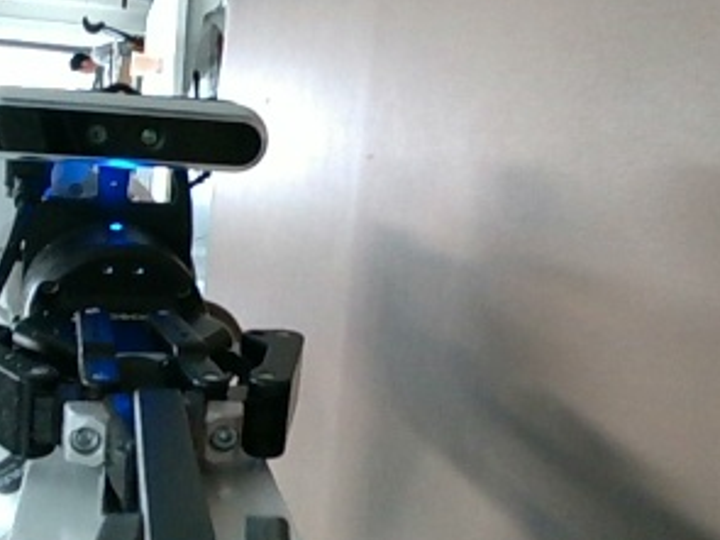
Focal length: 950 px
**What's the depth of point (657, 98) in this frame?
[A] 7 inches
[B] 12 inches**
[B]

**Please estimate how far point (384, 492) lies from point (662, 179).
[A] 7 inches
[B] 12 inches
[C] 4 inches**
[B]

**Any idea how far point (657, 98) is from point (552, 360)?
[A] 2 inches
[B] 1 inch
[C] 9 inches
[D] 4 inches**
[D]

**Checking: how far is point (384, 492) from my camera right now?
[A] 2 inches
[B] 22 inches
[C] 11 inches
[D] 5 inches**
[B]

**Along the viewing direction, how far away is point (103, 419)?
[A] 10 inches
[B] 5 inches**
[A]

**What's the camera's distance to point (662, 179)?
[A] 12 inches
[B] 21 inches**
[A]

